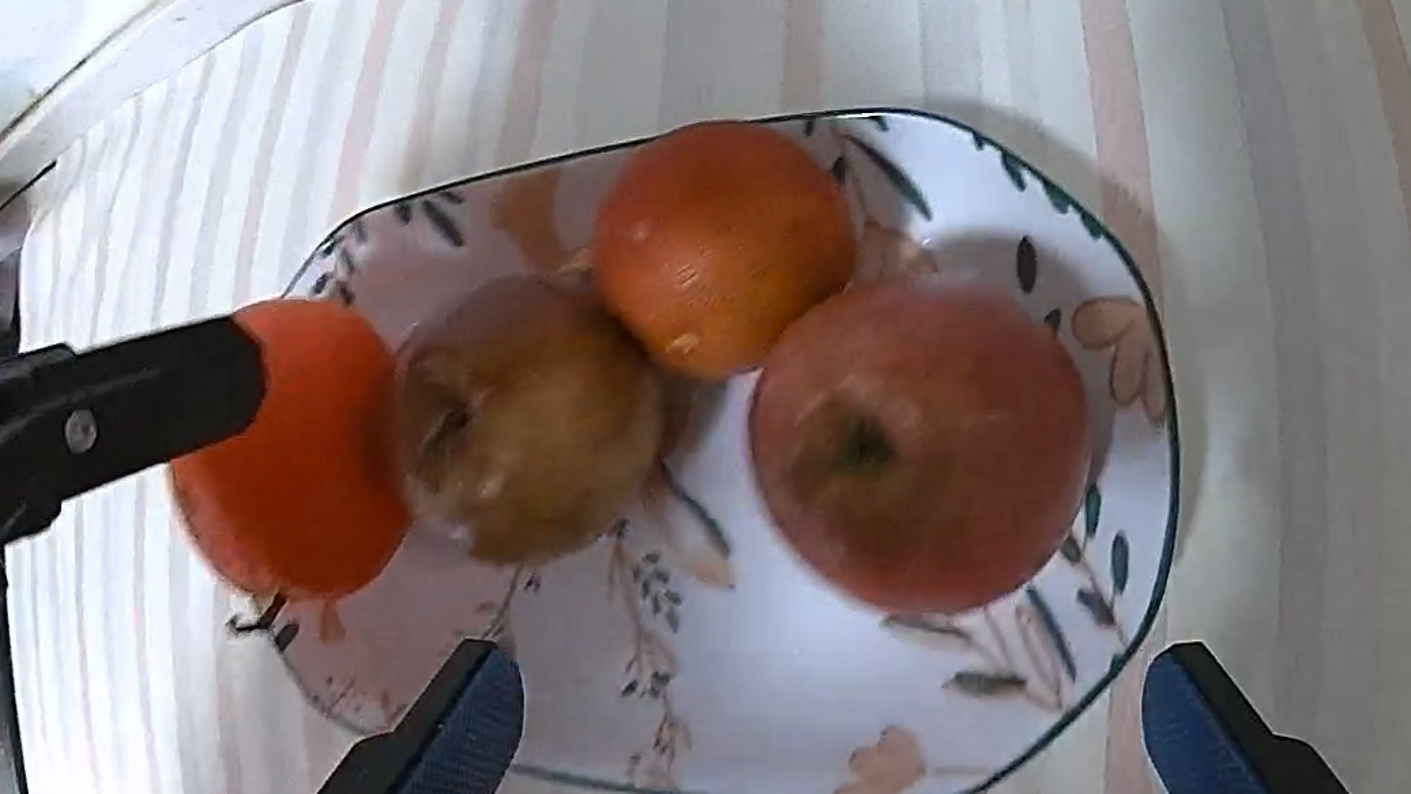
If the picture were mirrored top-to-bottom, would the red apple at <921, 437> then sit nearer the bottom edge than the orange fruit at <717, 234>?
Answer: no
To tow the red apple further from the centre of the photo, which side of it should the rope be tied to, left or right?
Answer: right
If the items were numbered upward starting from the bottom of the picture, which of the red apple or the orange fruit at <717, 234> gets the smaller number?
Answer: the red apple
